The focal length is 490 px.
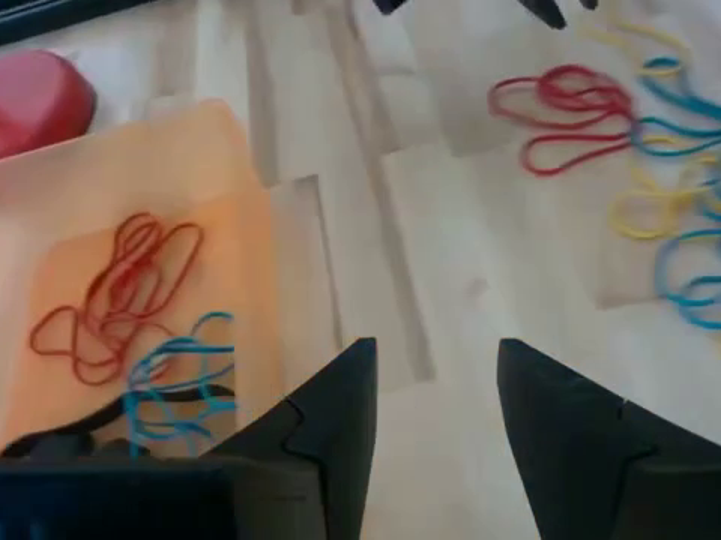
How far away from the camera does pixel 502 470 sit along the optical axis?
21.0cm

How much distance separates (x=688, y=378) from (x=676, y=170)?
12.2 cm

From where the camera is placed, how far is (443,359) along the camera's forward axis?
9.51 inches

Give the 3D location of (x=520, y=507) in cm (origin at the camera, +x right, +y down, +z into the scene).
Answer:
(6.8, 10.2, 20.1)

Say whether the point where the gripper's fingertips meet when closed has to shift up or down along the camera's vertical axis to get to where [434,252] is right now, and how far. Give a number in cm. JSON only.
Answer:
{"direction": "up", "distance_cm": 3.0}

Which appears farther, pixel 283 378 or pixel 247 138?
pixel 247 138

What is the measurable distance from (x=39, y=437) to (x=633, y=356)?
0.295m

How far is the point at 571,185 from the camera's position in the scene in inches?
10.78

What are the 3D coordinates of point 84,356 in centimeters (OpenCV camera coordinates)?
(-16.0, 5.0, 29.2)

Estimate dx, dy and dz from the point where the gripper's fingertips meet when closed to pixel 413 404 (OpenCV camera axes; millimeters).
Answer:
(8, 45, 126)

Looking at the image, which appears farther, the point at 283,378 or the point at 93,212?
the point at 93,212

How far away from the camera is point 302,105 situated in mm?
361

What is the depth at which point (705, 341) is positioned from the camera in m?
0.214

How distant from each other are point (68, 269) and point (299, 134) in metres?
0.177

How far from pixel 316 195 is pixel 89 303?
0.155 metres

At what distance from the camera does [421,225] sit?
0.284m

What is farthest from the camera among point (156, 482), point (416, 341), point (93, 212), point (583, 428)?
point (93, 212)

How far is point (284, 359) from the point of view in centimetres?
26.3

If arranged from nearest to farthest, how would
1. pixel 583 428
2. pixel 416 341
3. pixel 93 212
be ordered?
pixel 583 428 < pixel 416 341 < pixel 93 212

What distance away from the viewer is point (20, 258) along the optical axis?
339 millimetres

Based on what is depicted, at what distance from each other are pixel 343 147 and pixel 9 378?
9.66 inches

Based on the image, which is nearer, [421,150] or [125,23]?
[421,150]

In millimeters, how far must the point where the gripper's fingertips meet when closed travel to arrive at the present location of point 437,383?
134

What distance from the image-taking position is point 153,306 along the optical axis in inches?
11.74

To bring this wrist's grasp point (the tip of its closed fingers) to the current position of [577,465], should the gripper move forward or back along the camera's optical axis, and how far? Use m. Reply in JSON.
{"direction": "back", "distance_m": 0.041}

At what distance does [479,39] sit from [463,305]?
0.216 m

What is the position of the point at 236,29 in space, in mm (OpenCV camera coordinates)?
(-106, -209, 429)
